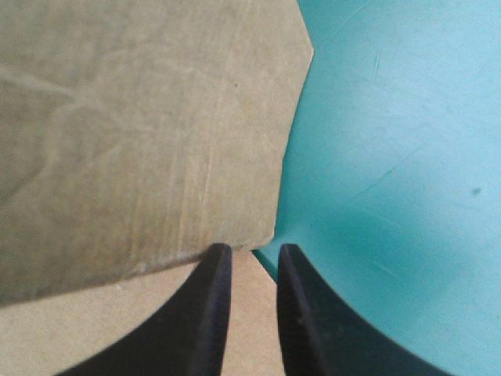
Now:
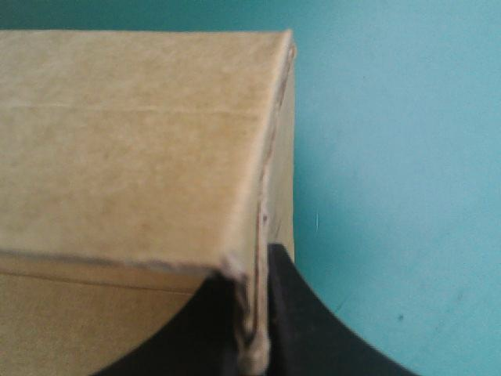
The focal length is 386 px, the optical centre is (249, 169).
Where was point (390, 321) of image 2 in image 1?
[445, 212]
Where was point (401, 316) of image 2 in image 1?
[463, 206]
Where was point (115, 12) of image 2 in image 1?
out of view
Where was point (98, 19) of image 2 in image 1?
out of view
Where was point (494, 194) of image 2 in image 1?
out of view
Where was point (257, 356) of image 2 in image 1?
moved
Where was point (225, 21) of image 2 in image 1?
out of view
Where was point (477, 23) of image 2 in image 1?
out of view
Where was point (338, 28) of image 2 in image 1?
out of view
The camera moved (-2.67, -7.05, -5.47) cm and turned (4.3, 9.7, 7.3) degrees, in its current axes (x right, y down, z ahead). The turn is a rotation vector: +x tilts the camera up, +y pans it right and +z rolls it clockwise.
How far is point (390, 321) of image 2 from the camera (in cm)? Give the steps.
In image 1: (445, 212)
Lens distortion: small
Corrected for the turn = (445, 212) rotated by (-4.3, -9.7, -7.3) degrees = (375, 218)
Shift in y = 218 − 321 = -103 px
Pixels from centre = 218 − 169 = 49 px
Depth = (focal length × move down − pixels from centre × move ahead) / shift = (386 × (-7.05) − 49 × (-5.47)) / (-103) = (-2721.3 − (-268.03)) / (-103) = -2453.27 / (-103) = 23.8 cm
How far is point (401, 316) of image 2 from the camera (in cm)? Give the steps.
In image 1: (463, 206)
Lens distortion: small
Corrected for the turn = (463, 206) rotated by (-4.3, -9.7, -7.3) degrees = (390, 210)
Shift in y = 210 − 316 = -106 px
Pixels from centre = 210 − 169 = 41 px
Depth = (focal length × move down − pixels from centre × move ahead) / shift = (386 × (-7.05) − 41 × (-5.47)) / (-106) = (-2721.3 − (-224.27)) / (-106) = -2497.03 / (-106) = 23.6 cm
